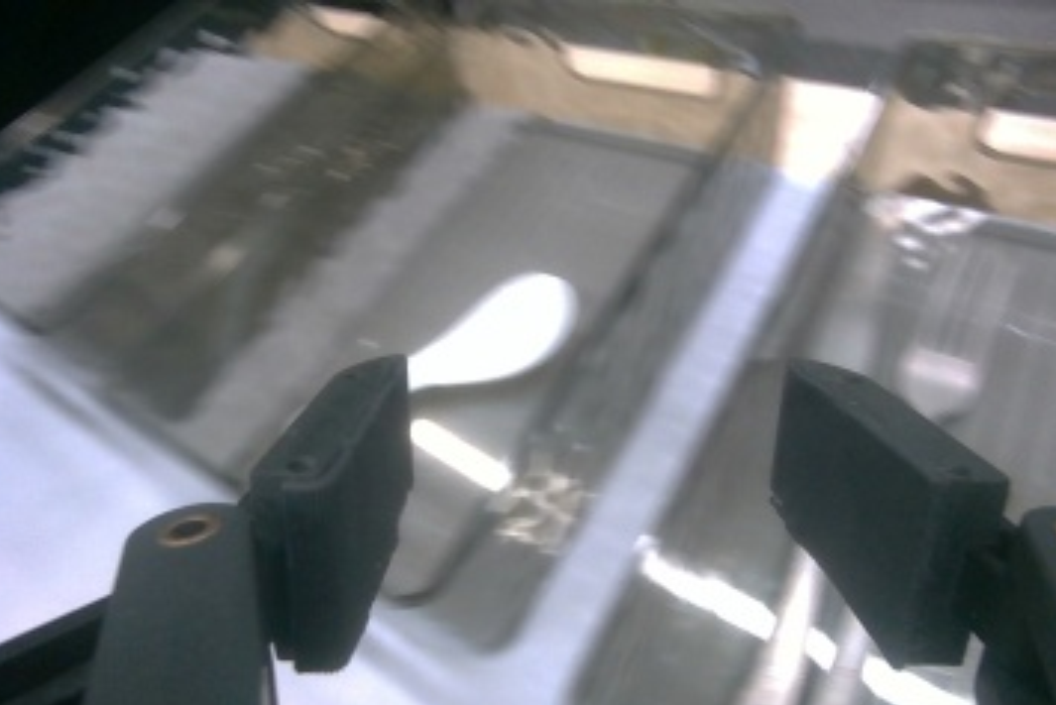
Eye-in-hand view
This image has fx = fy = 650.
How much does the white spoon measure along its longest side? close to 68 millimetres
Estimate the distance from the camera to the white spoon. Around 267 millimetres.
